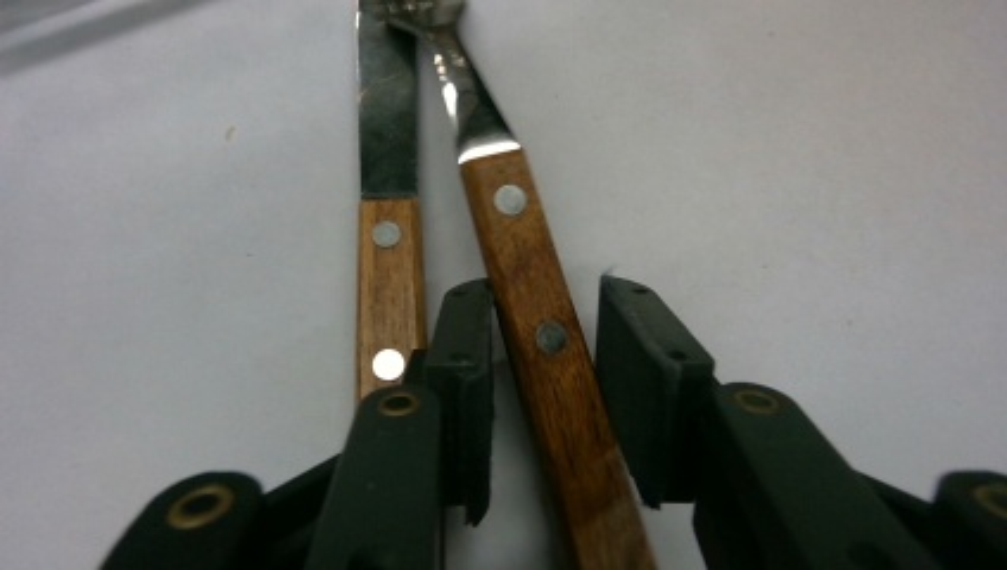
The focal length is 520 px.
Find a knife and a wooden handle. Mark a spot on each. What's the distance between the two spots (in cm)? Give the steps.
Knife: pixel (390, 238), depth ≈ 10.8 cm
Wooden handle: pixel (547, 347), depth ≈ 9.5 cm
Difference across the image ≈ 3.8 cm
Depth difference = 10.8 − 9.5 = 1.3 cm
Straight-line distance = √(difference across the image² + depth difference²) = √(3.8² + 1.3²) = 4.0 cm
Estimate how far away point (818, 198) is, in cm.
12.4
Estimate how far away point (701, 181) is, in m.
0.124
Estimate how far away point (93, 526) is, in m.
0.100
